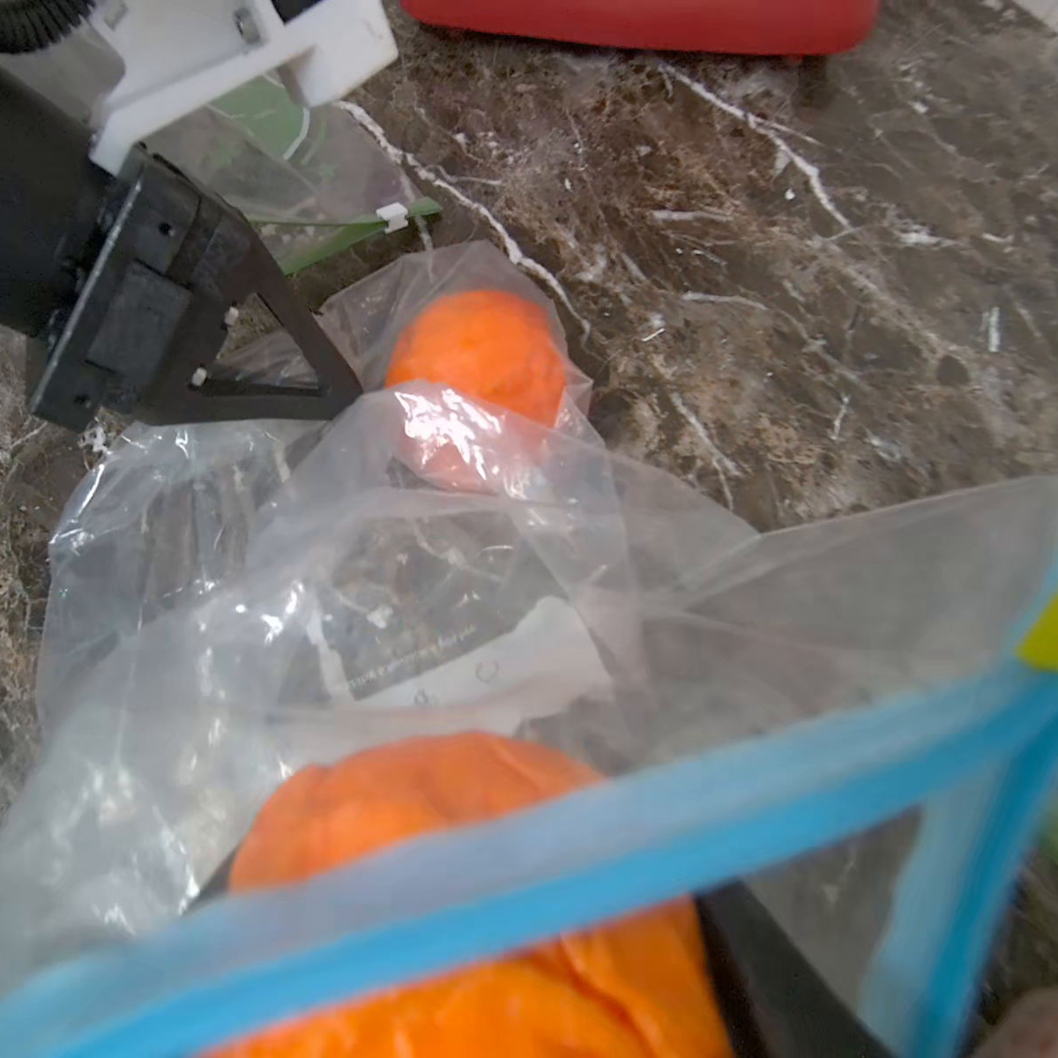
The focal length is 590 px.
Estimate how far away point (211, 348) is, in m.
0.186
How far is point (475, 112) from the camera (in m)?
0.352
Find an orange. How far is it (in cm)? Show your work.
Location: (478, 343)
Endpoints: (405, 328), (564, 369)
Span in pixels = √((564 - 405)² + (369 - 328)²) = 164 px
Physical span ≈ 6.4 cm
Depth = focal length · physical span / span in pixels = 590 · 6.4 / 164 = 23.0 cm
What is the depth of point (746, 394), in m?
0.283
